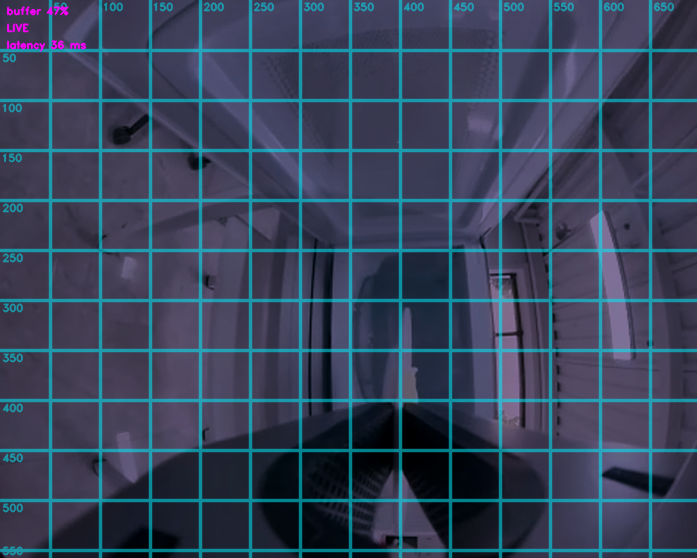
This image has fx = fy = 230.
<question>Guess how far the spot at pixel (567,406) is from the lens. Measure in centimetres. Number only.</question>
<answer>169.9</answer>
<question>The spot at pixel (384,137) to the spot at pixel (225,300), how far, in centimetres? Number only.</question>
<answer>39.0</answer>
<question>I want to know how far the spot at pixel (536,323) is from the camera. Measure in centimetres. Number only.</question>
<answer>232.7</answer>
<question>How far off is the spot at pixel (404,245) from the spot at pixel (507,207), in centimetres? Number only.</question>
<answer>15.8</answer>
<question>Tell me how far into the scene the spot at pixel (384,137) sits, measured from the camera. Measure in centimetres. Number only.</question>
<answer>13.6</answer>
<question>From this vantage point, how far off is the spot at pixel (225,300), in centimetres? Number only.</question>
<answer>40.9</answer>
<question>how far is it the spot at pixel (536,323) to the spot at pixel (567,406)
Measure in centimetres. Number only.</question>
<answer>114.8</answer>
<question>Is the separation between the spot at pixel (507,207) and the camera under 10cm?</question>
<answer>no</answer>
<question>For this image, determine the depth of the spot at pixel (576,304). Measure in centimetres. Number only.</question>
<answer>175.3</answer>
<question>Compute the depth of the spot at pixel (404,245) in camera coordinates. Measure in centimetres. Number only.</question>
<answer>32.8</answer>
